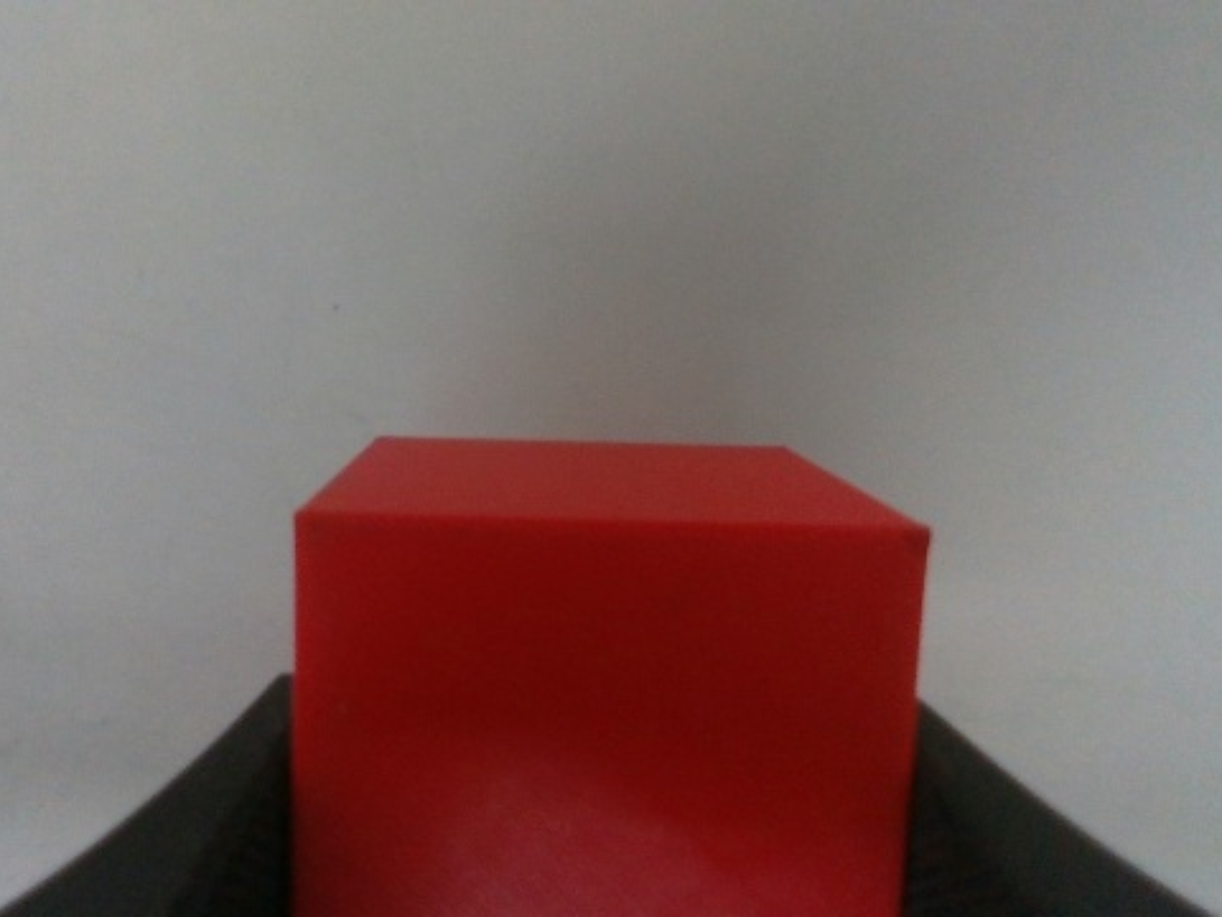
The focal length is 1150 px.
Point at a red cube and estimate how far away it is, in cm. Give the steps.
Position in the image: (599, 686)
Edge pixels: (296, 677), (915, 677)
Size in pixels = 915 − 296 = 619 px
Actual size ≈ 5.3 cm
Depth = focal length × actual size / size in pixels = 1150 × 5.3 / 619 = 9.8 cm
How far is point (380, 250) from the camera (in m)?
0.164
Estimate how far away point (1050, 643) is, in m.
0.180
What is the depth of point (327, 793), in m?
0.099
